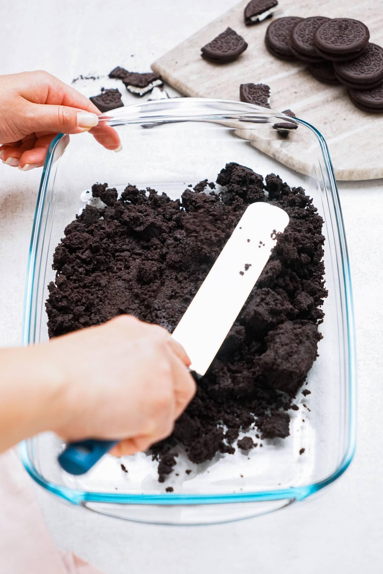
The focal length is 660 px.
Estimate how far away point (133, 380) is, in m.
0.349
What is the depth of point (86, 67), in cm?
60.6
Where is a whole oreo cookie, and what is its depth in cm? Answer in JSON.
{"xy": [341, 39], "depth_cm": 52.8}
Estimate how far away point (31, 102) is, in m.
0.486
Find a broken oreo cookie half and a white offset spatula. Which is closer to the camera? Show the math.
Broken oreo cookie half: at (224, 47), depth ~ 57.3 cm
White offset spatula: at (208, 307), depth ~ 42.7 cm
Compare the depths: 42.7 < 57.3
Closer: white offset spatula
